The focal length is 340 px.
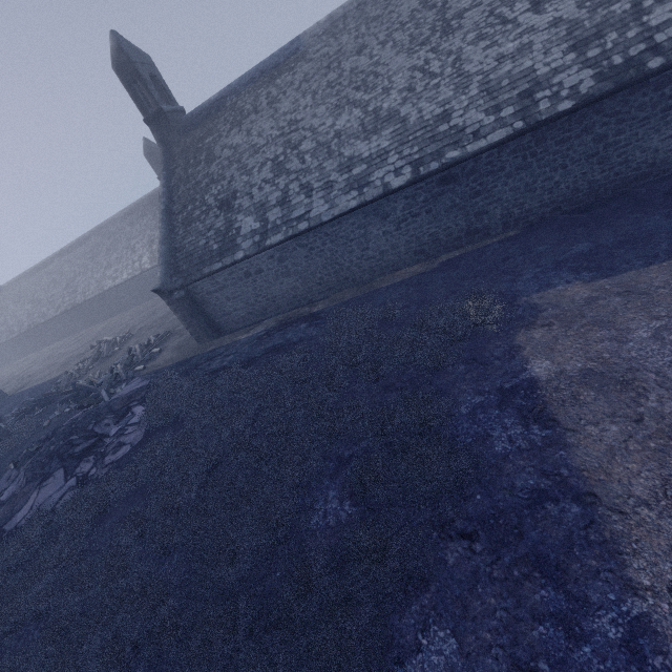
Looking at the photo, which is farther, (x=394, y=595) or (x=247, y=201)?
(x=247, y=201)

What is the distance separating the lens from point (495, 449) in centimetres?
538

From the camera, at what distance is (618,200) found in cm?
991

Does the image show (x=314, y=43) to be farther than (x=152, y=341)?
No

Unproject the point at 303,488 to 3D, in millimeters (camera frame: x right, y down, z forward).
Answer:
(-612, 2918, 6418)

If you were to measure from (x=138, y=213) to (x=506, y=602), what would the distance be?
4351 cm

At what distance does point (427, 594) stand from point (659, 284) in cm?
719

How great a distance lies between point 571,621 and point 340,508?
10.7 feet

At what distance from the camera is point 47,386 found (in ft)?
78.6

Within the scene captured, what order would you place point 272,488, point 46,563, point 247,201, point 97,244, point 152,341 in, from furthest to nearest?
point 97,244
point 152,341
point 247,201
point 46,563
point 272,488

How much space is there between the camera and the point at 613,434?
4785 millimetres

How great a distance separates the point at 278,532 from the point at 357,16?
17906 mm

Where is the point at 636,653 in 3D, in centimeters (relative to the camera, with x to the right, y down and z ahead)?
(282, 298, 315)

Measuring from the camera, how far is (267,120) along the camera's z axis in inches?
563

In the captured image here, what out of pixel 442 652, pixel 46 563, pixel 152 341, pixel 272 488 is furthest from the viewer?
pixel 152 341

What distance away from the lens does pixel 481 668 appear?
351 cm

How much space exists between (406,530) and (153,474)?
22.5ft

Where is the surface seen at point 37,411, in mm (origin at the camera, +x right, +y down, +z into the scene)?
(-17309, 4350, 19469)

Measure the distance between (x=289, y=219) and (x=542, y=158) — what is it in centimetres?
850

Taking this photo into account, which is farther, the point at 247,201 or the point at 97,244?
the point at 97,244

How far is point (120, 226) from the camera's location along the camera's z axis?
37.8 metres

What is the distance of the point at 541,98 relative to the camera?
31.6ft

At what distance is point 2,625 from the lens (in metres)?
6.63
